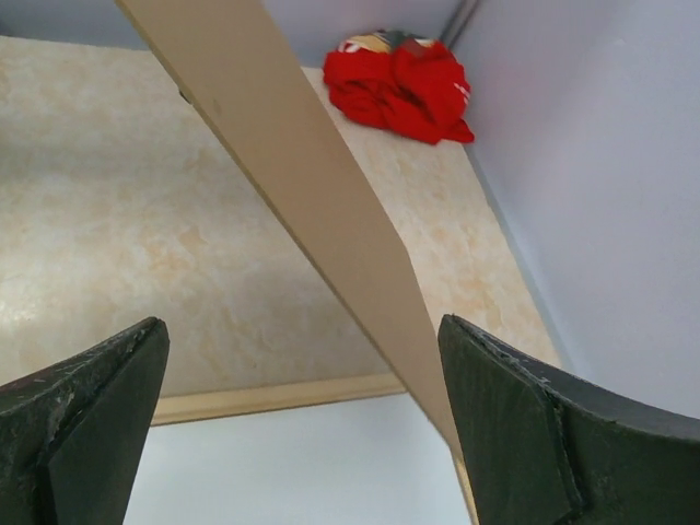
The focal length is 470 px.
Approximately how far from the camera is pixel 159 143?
59.0 centimetres

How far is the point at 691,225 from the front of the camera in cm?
53.3

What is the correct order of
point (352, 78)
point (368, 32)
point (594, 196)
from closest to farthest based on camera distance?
point (594, 196) → point (352, 78) → point (368, 32)

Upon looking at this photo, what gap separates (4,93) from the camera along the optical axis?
0.544 m

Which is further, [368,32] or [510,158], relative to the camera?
[368,32]

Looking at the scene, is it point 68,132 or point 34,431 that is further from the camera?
point 68,132

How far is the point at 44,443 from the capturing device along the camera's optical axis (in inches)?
2.93

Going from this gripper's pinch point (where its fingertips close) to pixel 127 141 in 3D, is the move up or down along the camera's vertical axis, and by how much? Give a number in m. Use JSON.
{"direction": "up", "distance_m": 0.174}

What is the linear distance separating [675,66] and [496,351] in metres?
0.584

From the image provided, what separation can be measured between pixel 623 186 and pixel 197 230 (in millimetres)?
518

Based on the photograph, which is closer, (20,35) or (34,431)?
(34,431)

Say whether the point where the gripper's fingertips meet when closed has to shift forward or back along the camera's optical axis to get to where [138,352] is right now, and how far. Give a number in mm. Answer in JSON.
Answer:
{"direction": "back", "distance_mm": 33}

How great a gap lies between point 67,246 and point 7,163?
5.07 inches

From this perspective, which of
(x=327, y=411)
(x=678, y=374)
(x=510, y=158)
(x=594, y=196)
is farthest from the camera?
(x=510, y=158)

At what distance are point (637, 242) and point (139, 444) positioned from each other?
0.618 meters

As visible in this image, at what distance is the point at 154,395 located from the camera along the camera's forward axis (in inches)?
4.81

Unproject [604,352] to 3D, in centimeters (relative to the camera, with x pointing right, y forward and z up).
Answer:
(32.4, 62.7, -11.6)

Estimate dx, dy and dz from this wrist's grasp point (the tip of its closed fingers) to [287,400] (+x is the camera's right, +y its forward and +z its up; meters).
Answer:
(-0.051, 0.339, -0.122)

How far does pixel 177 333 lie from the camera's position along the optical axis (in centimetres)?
48.0

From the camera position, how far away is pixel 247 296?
1.739 ft

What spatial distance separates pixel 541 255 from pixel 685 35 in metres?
0.305

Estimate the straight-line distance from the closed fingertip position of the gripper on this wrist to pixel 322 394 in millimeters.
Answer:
374

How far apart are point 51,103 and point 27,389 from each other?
612 millimetres

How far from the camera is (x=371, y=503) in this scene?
1.536 ft

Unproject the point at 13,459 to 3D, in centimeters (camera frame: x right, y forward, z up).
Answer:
(-5.0, 6.6, -2.9)

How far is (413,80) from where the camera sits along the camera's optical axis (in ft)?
2.436

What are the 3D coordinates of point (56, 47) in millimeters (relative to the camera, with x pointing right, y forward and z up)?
(-398, 607, 291)
